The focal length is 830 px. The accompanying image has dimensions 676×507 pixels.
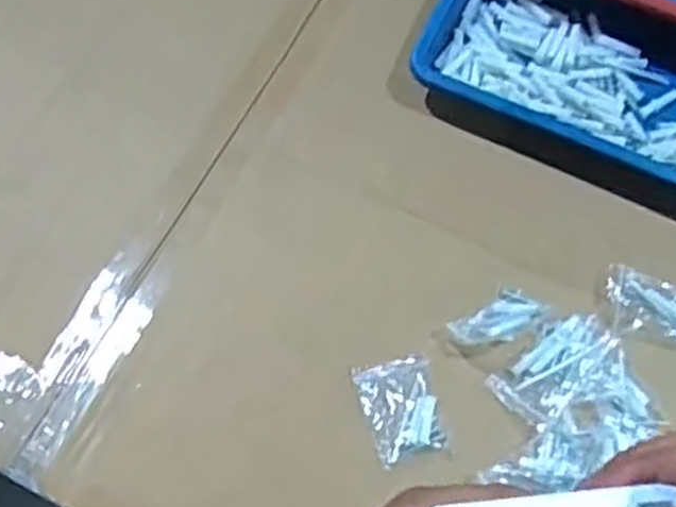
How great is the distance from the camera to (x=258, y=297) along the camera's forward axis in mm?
540

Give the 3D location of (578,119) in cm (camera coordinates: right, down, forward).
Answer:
(16.5, -9.2, 57.3)

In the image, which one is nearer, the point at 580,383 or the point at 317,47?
the point at 580,383

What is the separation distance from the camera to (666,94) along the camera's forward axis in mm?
577

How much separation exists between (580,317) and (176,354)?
25.4cm

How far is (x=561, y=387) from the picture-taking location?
49.8 centimetres

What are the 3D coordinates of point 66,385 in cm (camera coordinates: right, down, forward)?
(-17.0, 8.3, 51.5)

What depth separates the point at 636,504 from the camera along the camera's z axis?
0.258 metres

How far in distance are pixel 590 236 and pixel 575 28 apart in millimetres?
154

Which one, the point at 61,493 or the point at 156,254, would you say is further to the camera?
the point at 156,254

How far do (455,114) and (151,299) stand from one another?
25.5cm

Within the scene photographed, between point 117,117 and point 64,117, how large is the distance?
0.039 metres

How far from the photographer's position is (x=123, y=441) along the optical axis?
1.635ft

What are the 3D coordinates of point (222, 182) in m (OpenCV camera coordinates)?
(-0.081, -0.050, 0.579)

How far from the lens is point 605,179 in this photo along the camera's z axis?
58.9 centimetres

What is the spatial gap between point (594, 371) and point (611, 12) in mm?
266

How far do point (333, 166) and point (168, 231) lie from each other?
0.408ft

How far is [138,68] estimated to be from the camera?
0.612 meters

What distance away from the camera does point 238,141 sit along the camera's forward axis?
59.1 centimetres

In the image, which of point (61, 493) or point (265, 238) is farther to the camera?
point (265, 238)

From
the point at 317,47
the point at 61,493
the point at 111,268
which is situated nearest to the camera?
the point at 61,493

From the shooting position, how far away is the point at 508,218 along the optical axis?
57.5 centimetres

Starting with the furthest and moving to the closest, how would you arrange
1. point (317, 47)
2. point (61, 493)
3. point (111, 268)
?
point (317, 47) → point (111, 268) → point (61, 493)
